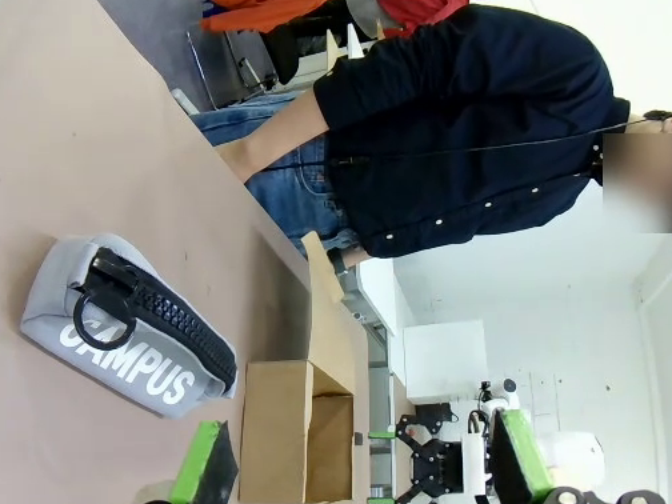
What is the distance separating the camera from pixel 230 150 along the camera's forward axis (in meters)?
0.758

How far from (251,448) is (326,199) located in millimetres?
455

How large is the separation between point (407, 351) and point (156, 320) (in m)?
2.288

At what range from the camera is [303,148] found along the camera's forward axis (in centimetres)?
82.3

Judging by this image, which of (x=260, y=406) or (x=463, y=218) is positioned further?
(x=463, y=218)

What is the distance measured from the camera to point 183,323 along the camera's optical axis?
0.340 m

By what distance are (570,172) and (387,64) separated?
37.4 centimetres

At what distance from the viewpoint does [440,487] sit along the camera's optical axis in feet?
1.925

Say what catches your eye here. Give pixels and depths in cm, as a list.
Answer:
- person (434, 126): 75.7 cm
- box (280, 432): 56.2 cm

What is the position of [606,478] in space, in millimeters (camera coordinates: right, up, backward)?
(1926, -1569, -2777)

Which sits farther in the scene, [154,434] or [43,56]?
[154,434]

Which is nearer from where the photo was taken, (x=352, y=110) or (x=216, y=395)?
(x=216, y=395)

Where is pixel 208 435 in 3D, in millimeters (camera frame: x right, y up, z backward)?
(-35, -50, -123)

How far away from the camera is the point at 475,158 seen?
766mm

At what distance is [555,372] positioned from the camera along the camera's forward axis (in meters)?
3.198

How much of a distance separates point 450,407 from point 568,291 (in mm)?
1449

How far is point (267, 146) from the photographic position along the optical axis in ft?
2.476

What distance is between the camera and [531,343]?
3.335 meters
